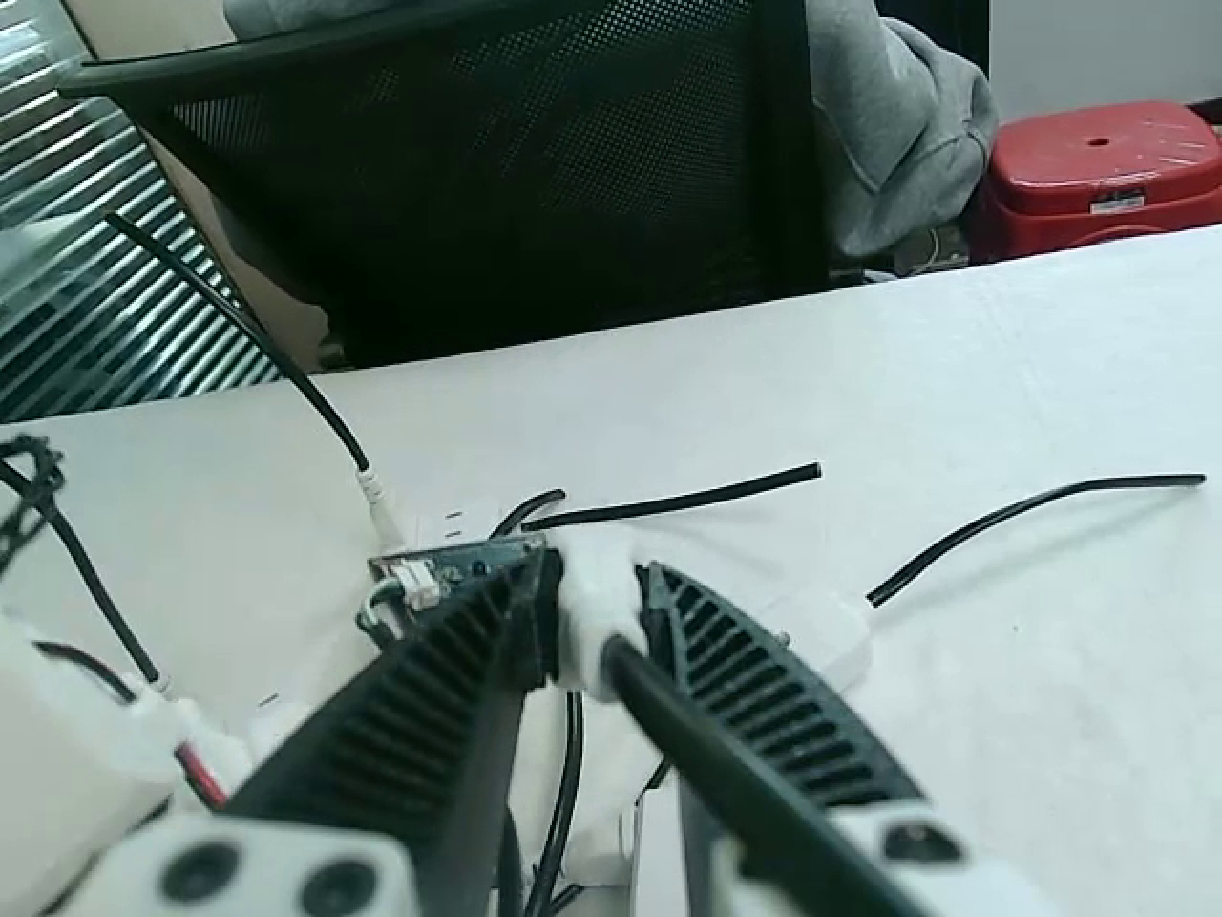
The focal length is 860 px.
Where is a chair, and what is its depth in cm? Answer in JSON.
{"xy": [476, 172], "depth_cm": 53.1}
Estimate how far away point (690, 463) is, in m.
0.380
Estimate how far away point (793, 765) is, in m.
0.088
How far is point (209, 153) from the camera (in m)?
0.537
